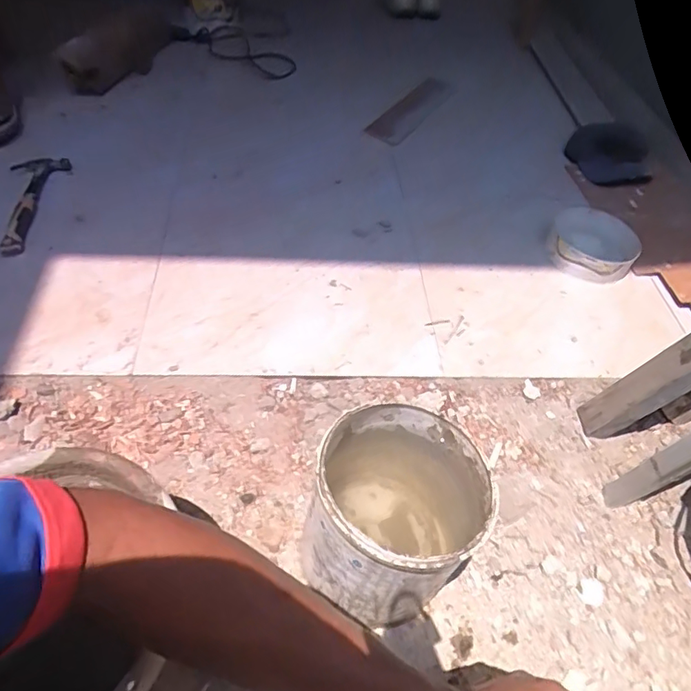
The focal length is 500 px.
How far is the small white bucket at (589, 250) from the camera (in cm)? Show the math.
Edge pixels: (547, 245), (641, 245)
Real span ~ 19.3 cm
Span in pixels = 641 - 547 = 94 px
Depth = focal length * real span / span in pixels = 500 * 19.3 / 94 = 102.7 cm
